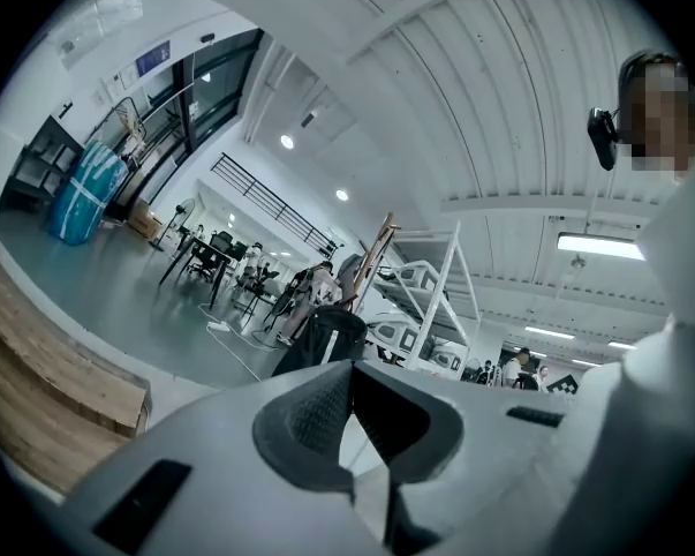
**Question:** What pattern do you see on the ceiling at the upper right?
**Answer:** Long parallel ridges

**Question:** How far is the surface at (491,148) from me, looking through this camera, in feet? Round it.
**Answer:** 4 ft

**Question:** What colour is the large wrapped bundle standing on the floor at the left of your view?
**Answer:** Blue

**Question:** What's the camera depth reading for the surface at (391,279), in feet? Round it.
**Answer:** 4 ft

**Question:** Now determine: the surface at (453,335) or the spot @ (323,336), which is farther from the camera?
**Answer:** The surface at (453,335)

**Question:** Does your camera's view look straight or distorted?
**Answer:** The view is strongly distorted, with a curved fisheye look and dark corners.

